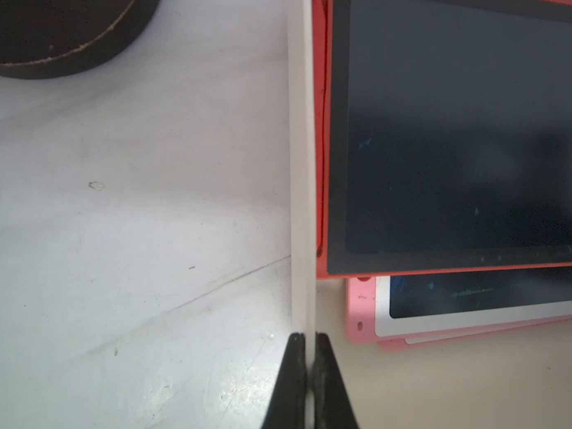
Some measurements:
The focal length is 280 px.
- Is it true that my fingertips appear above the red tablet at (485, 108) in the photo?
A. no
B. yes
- A
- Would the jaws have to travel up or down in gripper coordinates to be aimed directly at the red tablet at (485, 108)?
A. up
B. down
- A
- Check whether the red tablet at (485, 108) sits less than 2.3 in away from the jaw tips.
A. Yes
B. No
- B
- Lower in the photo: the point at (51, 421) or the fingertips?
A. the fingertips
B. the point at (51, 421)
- B
